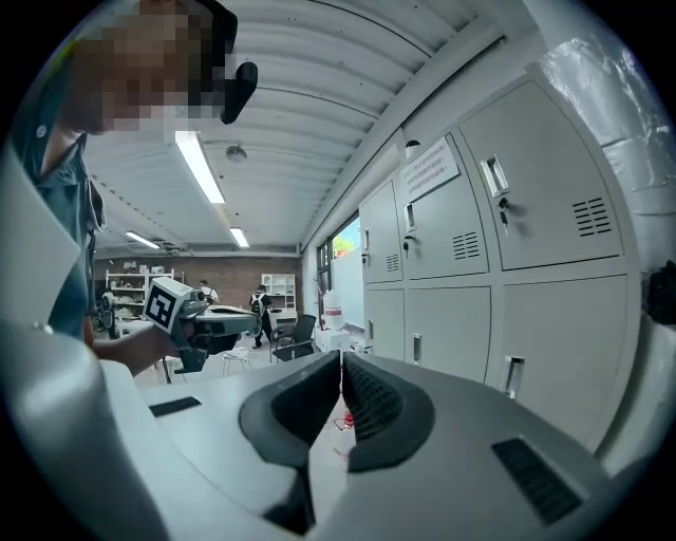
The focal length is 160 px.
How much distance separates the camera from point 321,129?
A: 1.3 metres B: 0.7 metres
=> A
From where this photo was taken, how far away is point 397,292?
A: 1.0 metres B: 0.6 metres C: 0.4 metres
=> B
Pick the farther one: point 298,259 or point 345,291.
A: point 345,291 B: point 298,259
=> B
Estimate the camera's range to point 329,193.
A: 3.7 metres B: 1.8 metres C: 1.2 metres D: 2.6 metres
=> D
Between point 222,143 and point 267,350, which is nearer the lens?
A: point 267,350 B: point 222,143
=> B
